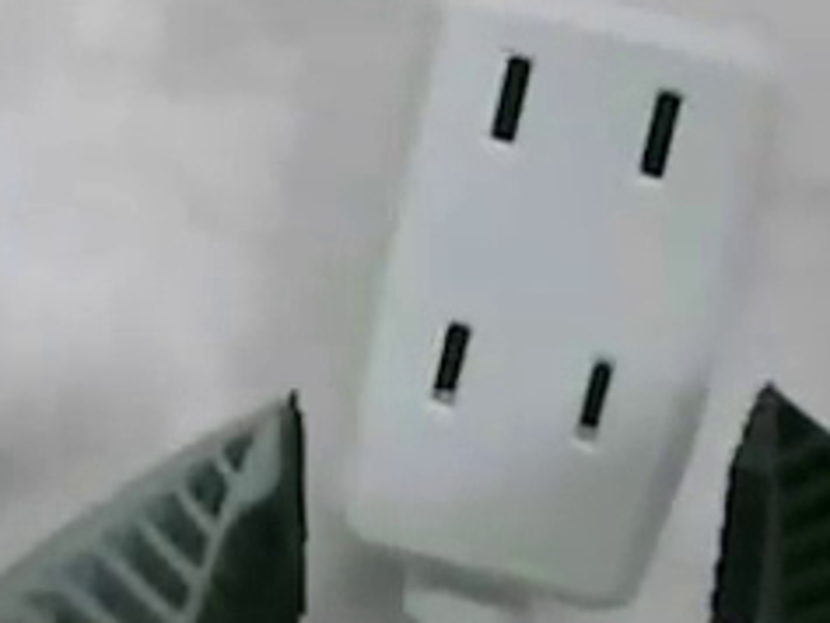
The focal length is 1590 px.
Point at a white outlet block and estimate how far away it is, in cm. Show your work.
Location: (551, 271)
Edge pixels: (490, 581), (619, 8)
Apparent span = sqrt((619 - 490)^2 + (581 - 8)^2) = 587 px
Real span ≈ 4.7 cm
Depth = focal length * real span / apparent span = 1590 * 4.7 / 587 = 12.7 cm
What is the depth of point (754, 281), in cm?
13.7
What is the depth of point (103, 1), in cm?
13.7
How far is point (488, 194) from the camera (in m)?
0.125
